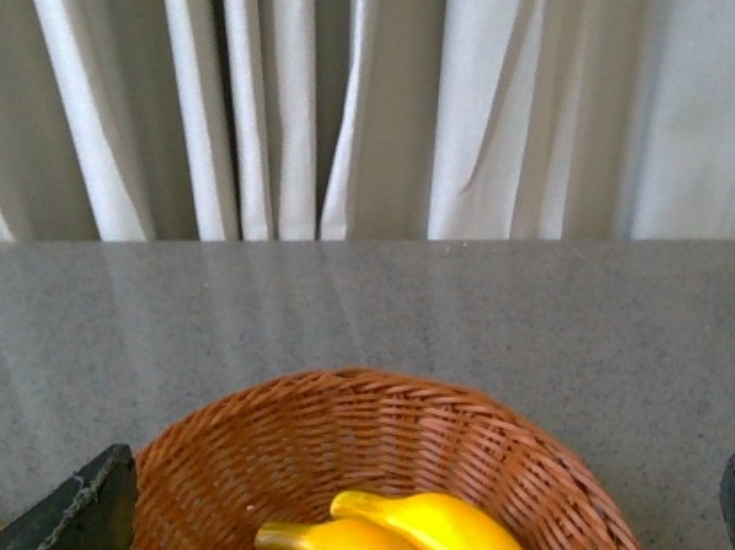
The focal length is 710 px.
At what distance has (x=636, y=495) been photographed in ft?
1.286

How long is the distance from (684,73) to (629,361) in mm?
241

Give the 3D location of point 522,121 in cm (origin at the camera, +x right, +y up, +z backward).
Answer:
(12.6, 12.4, -57.7)

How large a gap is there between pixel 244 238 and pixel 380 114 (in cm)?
18.2

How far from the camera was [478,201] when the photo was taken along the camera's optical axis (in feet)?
2.075

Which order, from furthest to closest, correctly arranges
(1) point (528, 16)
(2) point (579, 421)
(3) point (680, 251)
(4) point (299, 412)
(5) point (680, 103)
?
(3) point (680, 251)
(5) point (680, 103)
(1) point (528, 16)
(2) point (579, 421)
(4) point (299, 412)

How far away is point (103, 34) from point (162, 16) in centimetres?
5.1

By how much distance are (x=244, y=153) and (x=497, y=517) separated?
0.402 meters

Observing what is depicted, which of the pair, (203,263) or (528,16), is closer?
(528,16)

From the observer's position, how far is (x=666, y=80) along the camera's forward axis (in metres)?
0.578

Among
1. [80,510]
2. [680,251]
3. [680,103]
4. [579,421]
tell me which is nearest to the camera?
[80,510]

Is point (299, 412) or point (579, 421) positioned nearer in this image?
point (299, 412)

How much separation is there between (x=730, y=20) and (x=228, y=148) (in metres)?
0.420

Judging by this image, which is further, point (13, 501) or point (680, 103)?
point (680, 103)

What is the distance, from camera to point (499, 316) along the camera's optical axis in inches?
21.72

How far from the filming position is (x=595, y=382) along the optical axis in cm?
48.0

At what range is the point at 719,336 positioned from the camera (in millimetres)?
525

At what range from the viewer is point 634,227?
0.658 meters

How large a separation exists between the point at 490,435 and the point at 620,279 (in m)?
0.295

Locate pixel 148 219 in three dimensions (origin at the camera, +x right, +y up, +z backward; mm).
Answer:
(-211, 53, -684)

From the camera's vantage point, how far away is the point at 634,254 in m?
0.635

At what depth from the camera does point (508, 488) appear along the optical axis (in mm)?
347

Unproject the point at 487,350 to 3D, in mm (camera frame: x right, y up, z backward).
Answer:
(88, -55, -515)
